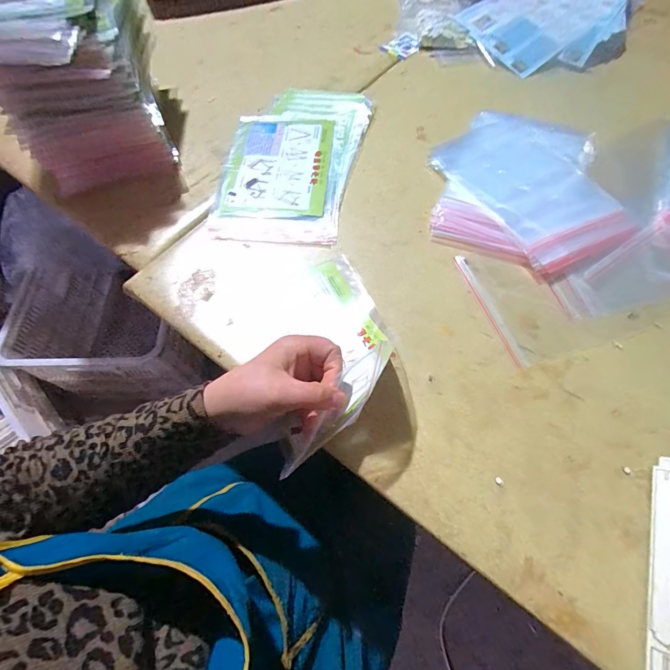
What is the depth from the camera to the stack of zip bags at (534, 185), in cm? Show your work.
Edges: (430, 226), (637, 226)
Real span across the line of sight ≈ 28.5 cm
Apparent span = 637 − 430 = 207 px
Focal length ≈ 370 px
Depth = focal length × real span / apparent span = 370 × 28.5 / 207 = 50.9 cm
